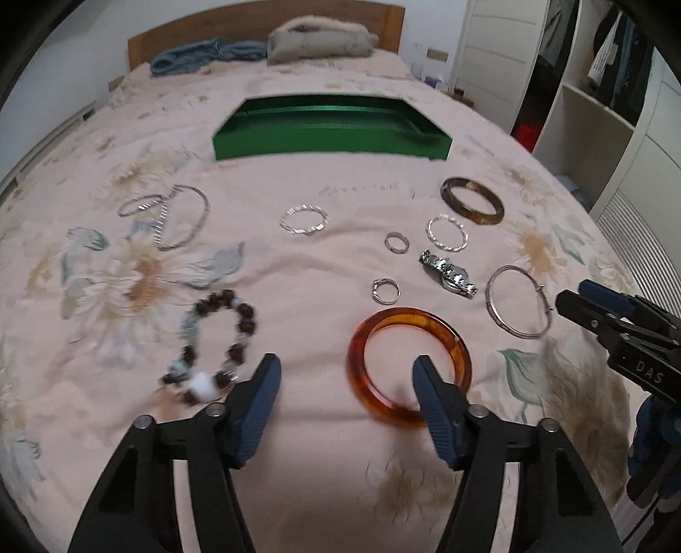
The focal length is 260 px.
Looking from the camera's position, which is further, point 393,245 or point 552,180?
point 552,180

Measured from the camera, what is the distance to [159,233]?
7.26 inches

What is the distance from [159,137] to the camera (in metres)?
0.321

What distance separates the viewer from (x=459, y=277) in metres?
0.185

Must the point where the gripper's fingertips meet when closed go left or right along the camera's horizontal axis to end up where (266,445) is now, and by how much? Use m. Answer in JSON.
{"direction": "left", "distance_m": 0.040}

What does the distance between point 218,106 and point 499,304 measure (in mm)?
624

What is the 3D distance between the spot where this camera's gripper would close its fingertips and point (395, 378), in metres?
0.033

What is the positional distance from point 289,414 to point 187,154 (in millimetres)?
345

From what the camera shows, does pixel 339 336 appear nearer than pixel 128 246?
Yes

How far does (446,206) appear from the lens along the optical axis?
23.9 cm

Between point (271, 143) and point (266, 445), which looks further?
point (271, 143)

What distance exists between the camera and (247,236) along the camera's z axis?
18.9cm

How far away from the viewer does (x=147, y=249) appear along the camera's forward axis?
0.565 ft

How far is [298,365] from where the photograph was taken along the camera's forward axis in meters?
0.138

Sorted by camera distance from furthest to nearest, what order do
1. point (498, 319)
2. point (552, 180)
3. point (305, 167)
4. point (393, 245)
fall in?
point (552, 180) → point (305, 167) → point (393, 245) → point (498, 319)

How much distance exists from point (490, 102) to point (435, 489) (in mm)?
1808

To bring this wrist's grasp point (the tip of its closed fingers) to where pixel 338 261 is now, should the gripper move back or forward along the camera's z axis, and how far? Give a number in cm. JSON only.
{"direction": "forward", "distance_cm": 5.3}

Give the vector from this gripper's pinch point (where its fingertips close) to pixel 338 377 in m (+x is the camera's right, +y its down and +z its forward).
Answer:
(-0.004, 0.013, 0.006)

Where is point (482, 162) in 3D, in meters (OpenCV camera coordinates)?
(0.204, -0.190, 0.319)

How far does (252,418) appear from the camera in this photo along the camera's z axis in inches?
2.98

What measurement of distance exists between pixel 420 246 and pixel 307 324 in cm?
10.9

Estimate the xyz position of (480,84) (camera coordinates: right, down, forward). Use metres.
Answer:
(0.865, -1.316, 1.127)

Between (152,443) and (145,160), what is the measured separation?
403 mm

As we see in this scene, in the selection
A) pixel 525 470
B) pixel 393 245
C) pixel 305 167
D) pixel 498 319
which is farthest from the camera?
pixel 305 167

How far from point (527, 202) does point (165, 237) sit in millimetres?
411

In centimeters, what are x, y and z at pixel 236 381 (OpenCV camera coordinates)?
(-6.0, 5.0, 12.9)

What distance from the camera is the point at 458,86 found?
1341 millimetres
